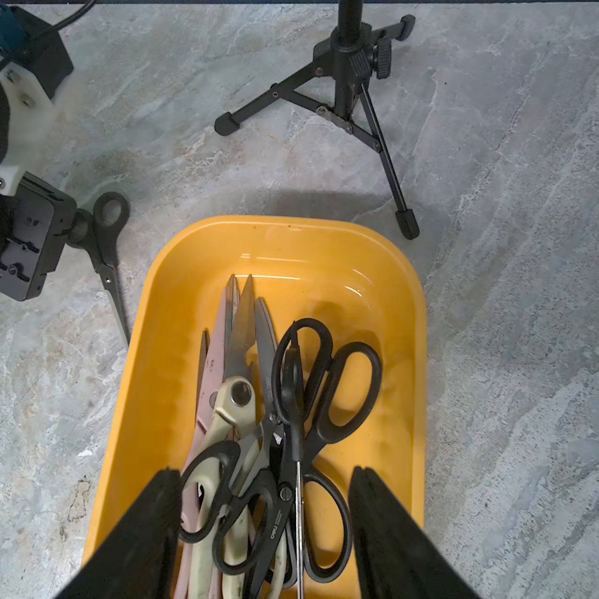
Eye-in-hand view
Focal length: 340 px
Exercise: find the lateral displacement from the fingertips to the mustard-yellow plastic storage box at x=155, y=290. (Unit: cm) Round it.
7 to the left

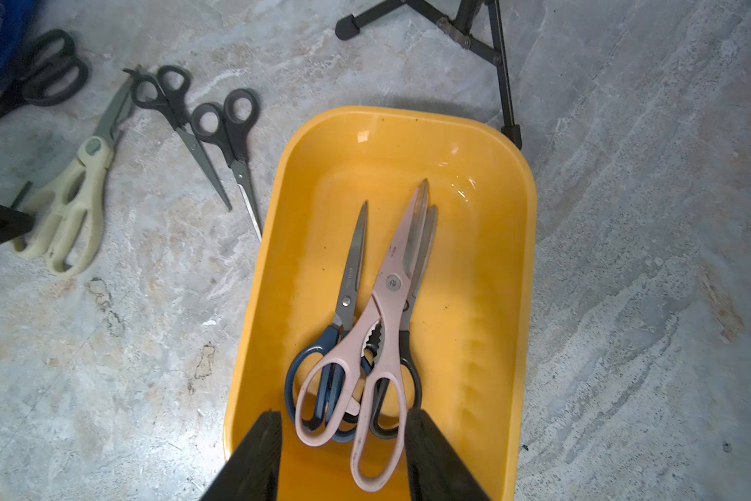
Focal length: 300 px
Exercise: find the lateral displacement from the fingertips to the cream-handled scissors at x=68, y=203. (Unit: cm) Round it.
25 to the left

